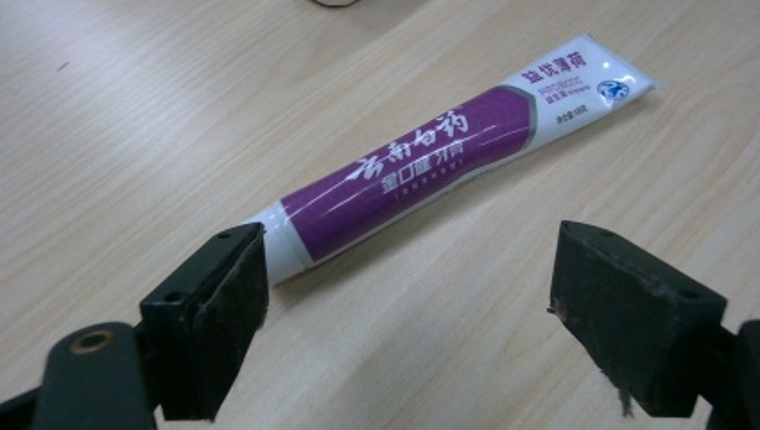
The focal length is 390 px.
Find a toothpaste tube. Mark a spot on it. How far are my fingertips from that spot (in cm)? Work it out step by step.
Where the fingertips would meet: at (413, 241), depth ~ 11.4 cm
Toothpaste tube: at (579, 83), depth ~ 17.7 cm
Forward = object depth - fingertip depth = 17.7 - 11.4 = 6.3 cm
Right of the fingertips ~ 8.2 cm
Down from the fingertips ~ -6.8 cm
Distance = sqrt(forward**2 + right**2 + down**2) = sqrt(6.3**2 + 8.2**2 + (-6.8)**2) = 12.4 cm
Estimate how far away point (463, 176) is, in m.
0.162
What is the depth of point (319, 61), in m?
0.231
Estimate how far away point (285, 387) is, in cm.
14.3
